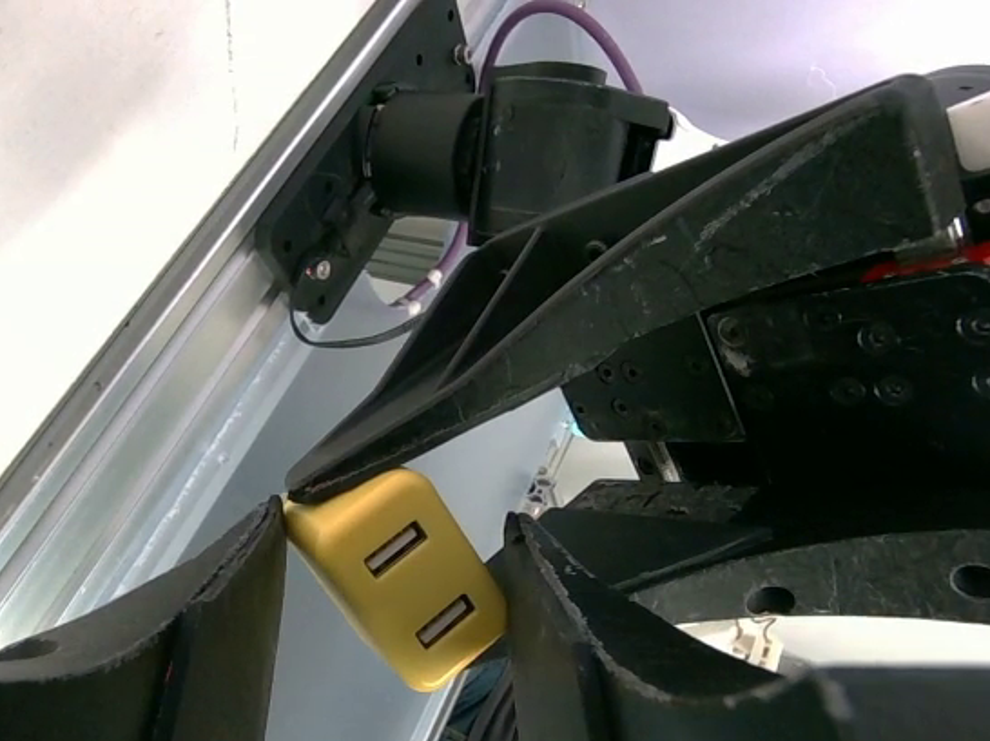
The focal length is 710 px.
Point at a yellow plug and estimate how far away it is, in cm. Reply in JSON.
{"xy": [388, 553], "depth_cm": 13.4}
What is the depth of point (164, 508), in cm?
33.0
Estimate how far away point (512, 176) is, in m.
0.310
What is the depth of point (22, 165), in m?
0.236
